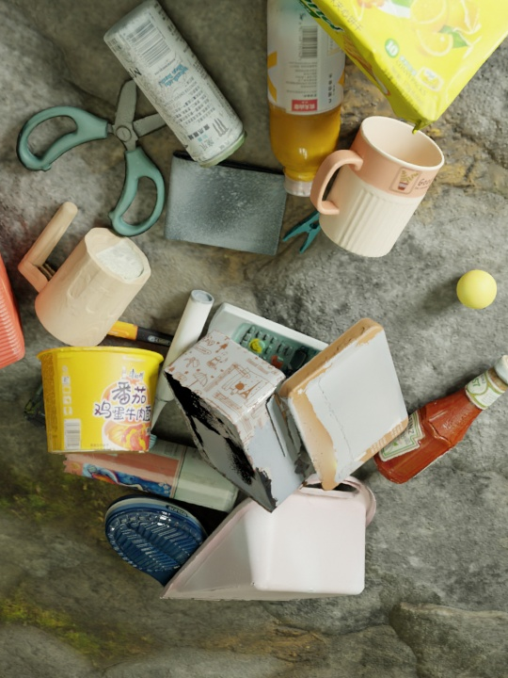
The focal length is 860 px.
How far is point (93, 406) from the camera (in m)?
0.895
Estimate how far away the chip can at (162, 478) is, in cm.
107.2
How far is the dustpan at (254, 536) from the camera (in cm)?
112.6
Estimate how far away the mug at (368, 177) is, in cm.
80.2
